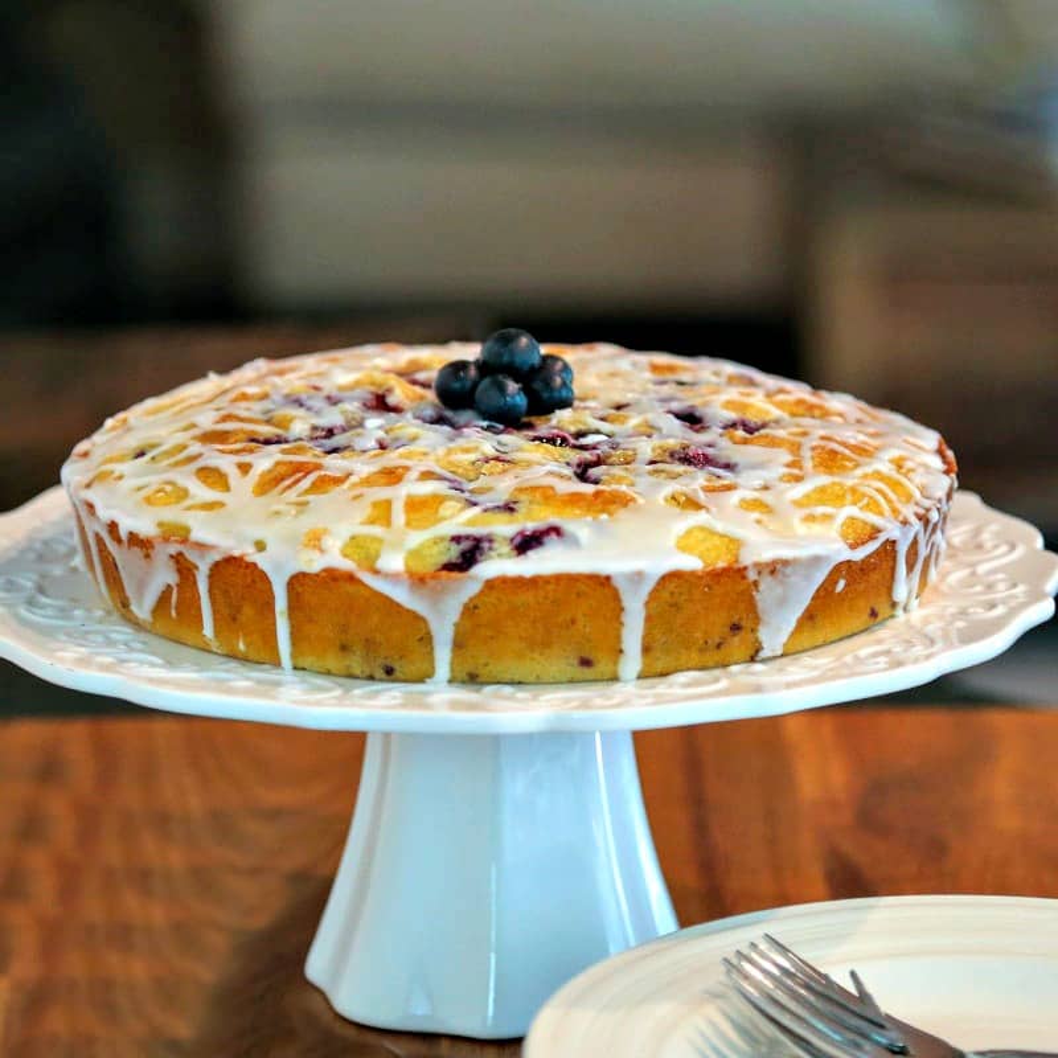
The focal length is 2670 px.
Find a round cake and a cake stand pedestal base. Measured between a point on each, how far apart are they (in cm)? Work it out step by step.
Round cake: pixel (505, 516), depth ≈ 68.0 cm
Cake stand pedestal base: pixel (486, 880), depth ≈ 76.5 cm
Gap in the image plane ≈ 10.4 cm
Depth gap = 76.5 − 68.0 = 8.5 cm
Total distance = √(gap in the image plane² + depth gap²) = √(10.4² + 8.5²) = 13.4 cm
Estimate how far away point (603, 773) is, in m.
0.779
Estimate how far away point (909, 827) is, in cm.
85.3
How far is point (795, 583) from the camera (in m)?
0.684
